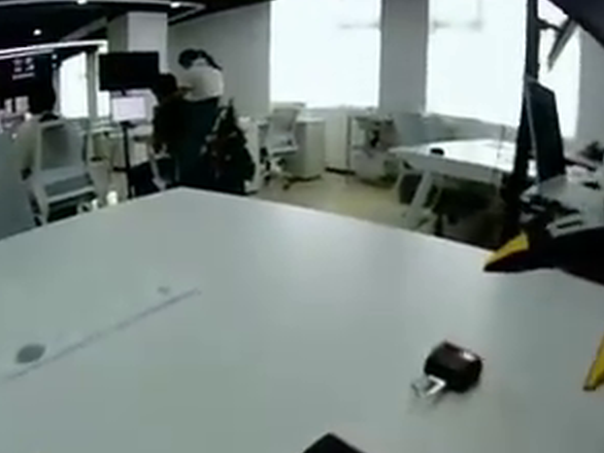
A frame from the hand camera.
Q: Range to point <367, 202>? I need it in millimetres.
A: 3855
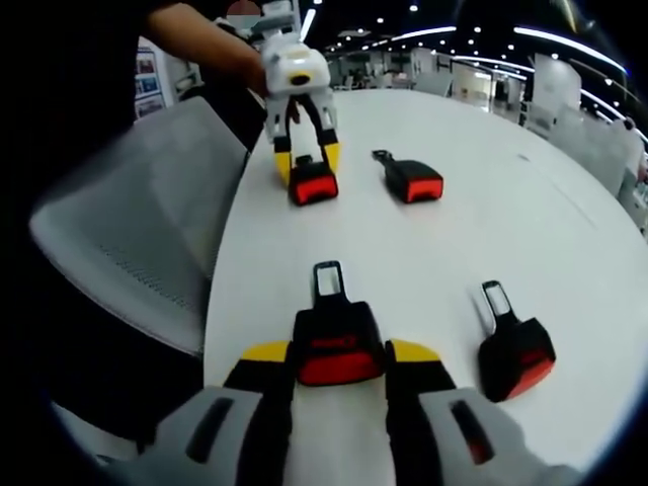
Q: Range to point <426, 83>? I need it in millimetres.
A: 1225
